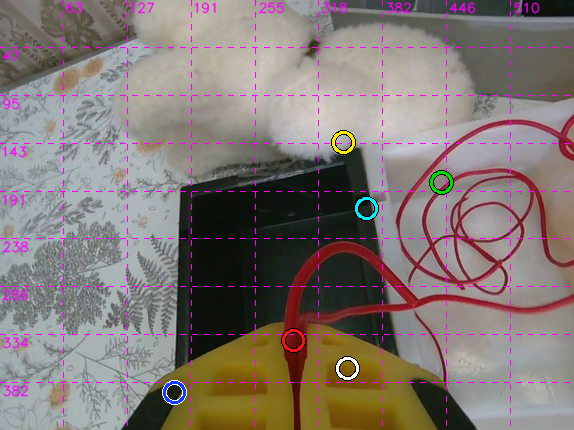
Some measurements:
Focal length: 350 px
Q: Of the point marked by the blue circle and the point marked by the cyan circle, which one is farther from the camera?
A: the point marked by the cyan circle
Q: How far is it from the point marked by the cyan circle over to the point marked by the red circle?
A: 0.122 meters
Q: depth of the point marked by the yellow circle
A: 0.192 meters
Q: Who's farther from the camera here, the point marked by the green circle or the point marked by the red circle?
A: the point marked by the green circle
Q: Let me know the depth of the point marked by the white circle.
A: 0.073 meters
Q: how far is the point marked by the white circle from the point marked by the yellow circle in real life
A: 0.140 meters
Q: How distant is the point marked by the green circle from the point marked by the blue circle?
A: 0.217 meters
